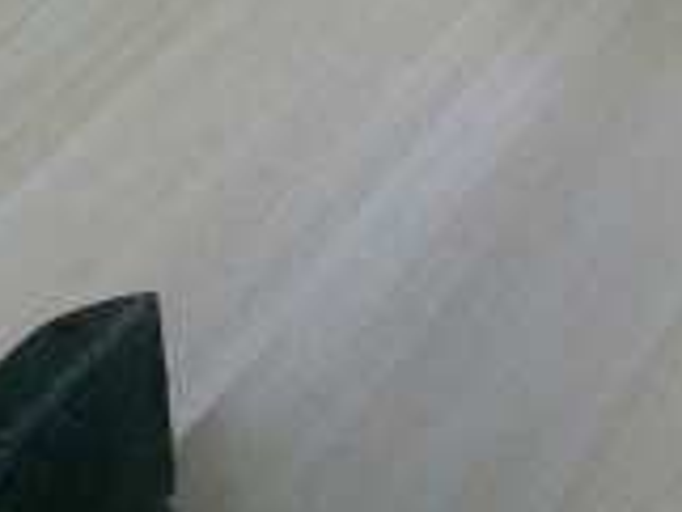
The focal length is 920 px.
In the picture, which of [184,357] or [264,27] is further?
[264,27]

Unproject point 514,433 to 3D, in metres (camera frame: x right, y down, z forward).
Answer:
(0.020, 0.021, 0.105)

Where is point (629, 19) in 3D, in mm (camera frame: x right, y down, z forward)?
(43, -35, 135)

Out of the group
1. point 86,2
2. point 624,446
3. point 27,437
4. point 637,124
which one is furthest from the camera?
point 86,2

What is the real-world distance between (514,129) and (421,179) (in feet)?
0.050

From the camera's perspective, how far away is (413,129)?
12.8 centimetres

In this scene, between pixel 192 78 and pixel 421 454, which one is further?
pixel 192 78

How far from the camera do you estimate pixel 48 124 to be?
13.4 cm

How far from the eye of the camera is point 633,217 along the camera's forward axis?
0.117m

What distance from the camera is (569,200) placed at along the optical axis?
12.0 cm

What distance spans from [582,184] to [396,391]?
3.8 cm

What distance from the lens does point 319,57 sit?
0.136m

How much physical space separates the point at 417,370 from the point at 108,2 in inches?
3.02

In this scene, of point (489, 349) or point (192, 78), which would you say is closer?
point (489, 349)

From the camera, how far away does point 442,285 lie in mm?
115

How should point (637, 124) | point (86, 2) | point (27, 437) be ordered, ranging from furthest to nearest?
point (86, 2) > point (637, 124) > point (27, 437)

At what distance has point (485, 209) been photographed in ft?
0.394

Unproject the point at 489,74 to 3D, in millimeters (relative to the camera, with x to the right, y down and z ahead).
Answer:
(22, -26, 131)

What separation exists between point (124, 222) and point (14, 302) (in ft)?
0.055

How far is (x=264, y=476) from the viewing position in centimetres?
10.5

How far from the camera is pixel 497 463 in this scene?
103 mm
